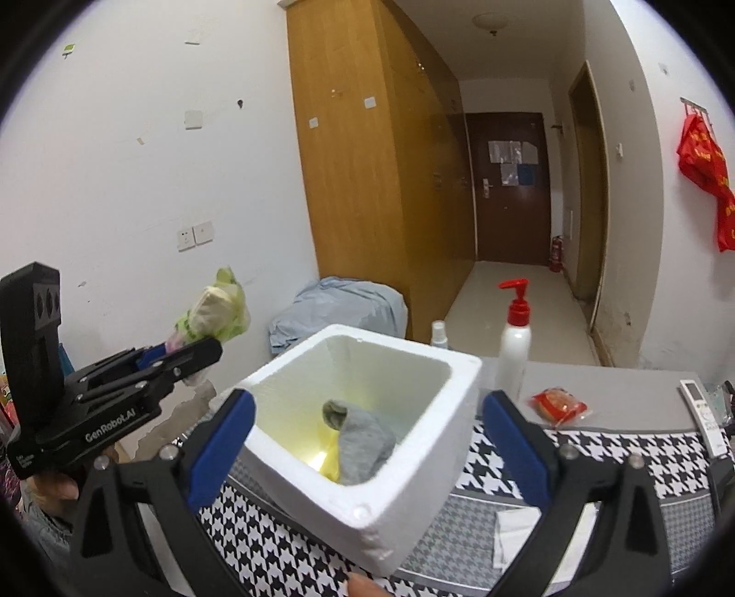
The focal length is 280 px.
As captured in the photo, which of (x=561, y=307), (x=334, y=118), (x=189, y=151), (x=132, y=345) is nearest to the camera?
(x=132, y=345)

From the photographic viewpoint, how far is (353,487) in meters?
0.134

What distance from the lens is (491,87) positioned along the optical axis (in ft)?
8.171

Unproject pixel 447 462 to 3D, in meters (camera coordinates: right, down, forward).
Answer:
(0.064, 0.122, 0.200)

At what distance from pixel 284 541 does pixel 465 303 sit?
2491 millimetres

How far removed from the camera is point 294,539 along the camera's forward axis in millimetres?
223

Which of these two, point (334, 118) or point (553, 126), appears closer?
point (334, 118)

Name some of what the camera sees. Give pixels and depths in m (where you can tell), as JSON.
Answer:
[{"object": "remote", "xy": [700, 404]}, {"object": "box", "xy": [413, 477], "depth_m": 0.140}, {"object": "red packet", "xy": [557, 406], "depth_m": 0.312}, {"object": "small spray bottle", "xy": [438, 333], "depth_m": 0.368}, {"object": "houndstooth cloth", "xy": [483, 461], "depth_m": 0.291}, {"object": "grey sock", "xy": [363, 441], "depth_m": 0.248}]

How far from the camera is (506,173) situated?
116.50 inches

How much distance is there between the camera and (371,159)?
4.146 ft

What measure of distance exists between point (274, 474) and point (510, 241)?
3855 mm

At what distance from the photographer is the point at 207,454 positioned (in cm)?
6.9

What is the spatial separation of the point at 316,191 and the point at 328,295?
0.608 meters

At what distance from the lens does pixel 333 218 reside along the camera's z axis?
152.0cm

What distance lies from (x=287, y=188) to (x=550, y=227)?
3228 mm

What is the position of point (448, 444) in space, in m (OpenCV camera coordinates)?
(0.059, 0.098, 0.185)

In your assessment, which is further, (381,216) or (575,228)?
(575,228)

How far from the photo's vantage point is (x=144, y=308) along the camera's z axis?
81.9 centimetres
